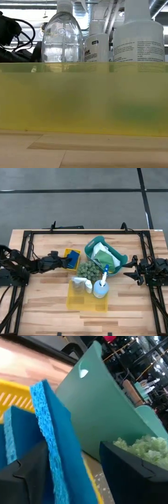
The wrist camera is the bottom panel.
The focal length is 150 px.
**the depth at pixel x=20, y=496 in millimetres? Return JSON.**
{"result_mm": 50}

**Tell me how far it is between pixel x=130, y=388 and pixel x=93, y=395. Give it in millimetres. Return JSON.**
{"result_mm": 1688}

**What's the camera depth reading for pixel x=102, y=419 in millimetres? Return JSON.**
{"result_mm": 215}

